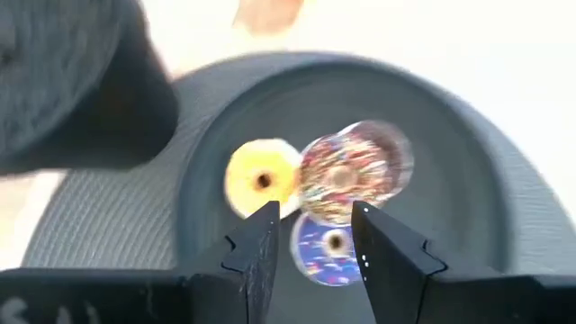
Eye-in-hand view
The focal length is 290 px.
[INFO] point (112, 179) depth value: 0.195 m
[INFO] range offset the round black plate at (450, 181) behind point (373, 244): 0.105 m
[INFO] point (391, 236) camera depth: 0.076 m
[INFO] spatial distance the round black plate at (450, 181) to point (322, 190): 0.094 m
